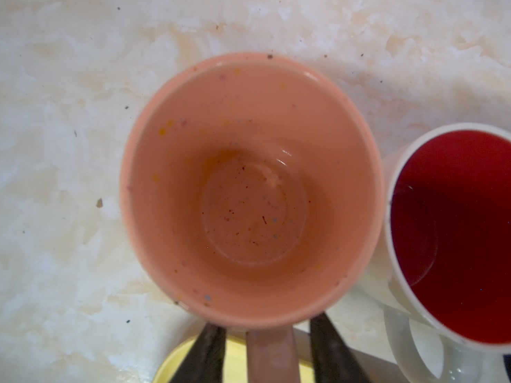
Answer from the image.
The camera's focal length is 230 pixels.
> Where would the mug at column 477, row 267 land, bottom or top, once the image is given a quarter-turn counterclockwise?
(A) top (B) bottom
(A) top
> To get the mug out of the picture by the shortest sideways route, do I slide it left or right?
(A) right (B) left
(A) right
